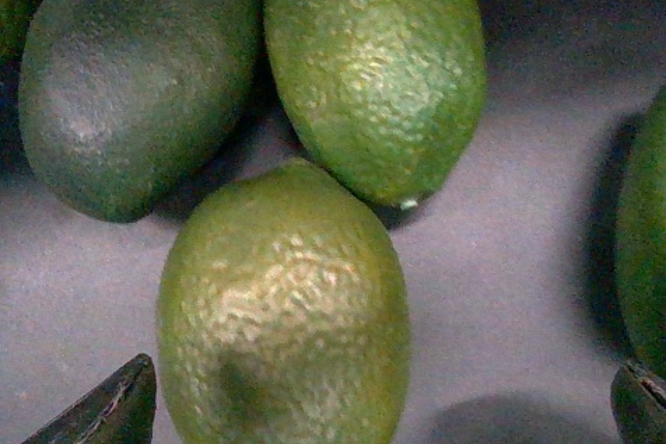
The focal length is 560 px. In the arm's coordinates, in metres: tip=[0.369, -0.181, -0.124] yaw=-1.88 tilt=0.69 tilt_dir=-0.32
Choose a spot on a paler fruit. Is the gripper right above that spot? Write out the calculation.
Paler fruit: pixel (281, 332)
Spot straight below the gripper: (369, 372)
Gap right in the picture ≈ -0.021 m
Gap up in the picture ≈ 0.009 m
Picture right, in the arm's axes = (cos(yaw), sin(yaw)) = (cos(-1.88), sin(-1.88)) = (-0.304, -0.953)
Picture up, in the arm's axes = (-sin(yaw), cos(yaw)) = (0.953, -0.304)
Move = gap right · picture right + gap up · picture up = -0.021 · (-0.304, -0.953) + 0.009 · (0.953, -0.304) = (0.015, 0.017) m
Target = tip + move = (0.369, -0.181) + (0.015, 0.017) = (0.384, -0.164) m
Distance to move = √(0.015² + 0.017²) = 0.023 m
Lined up (within 0.02 m)? 0.023 ≥ 0.02, so no
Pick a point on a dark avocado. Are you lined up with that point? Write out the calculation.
Dark avocado: pixel (135, 66)
Spot straight below the gripper: (369, 372)
Gap right in the picture ≈ -0.057 m
Gap up in the picture ≈ 0.071 m
Picture right, in the arm's axes = (cos(yaw), sin(yaw)) = (cos(-1.88), sin(-1.88)) = (-0.304, -0.953)
Picture up, in the arm's axes = (-sin(yaw), cos(yaw)) = (0.953, -0.304)
Move = gap right · picture right + gap up · picture up = -0.057 · (-0.304, -0.953) + 0.071 · (0.953, -0.304) = (0.085, 0.033) m
Target = tip + move = (0.369, -0.181) + (0.085, 0.033) = (0.454, -0.148) m
Distance to move = √(0.085² + 0.033²) = 0.091 m
Lined up (within 0.02 m)? 0.091 ≥ 0.02, so no
